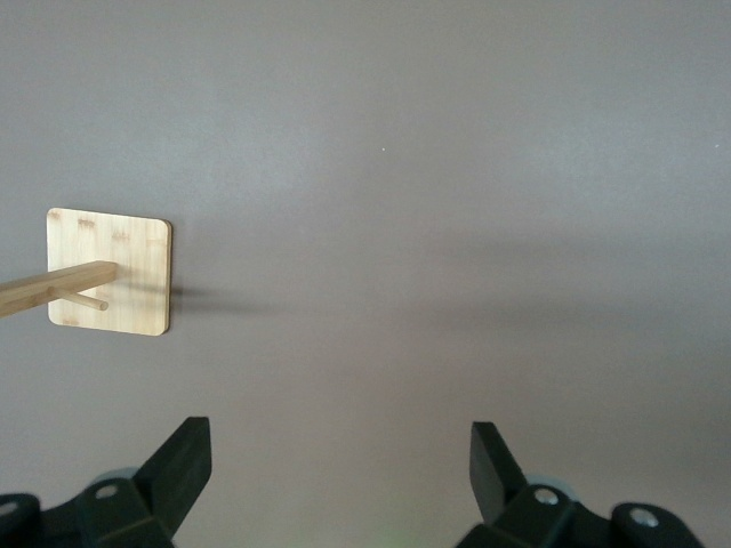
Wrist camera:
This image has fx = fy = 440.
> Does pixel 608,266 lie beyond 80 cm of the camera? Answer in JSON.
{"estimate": false}
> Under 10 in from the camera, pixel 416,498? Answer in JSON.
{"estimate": false}
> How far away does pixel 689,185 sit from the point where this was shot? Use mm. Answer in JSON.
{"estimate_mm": 582}
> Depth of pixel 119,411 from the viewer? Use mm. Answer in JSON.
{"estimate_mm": 638}
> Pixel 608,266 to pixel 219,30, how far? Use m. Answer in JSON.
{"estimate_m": 0.593}
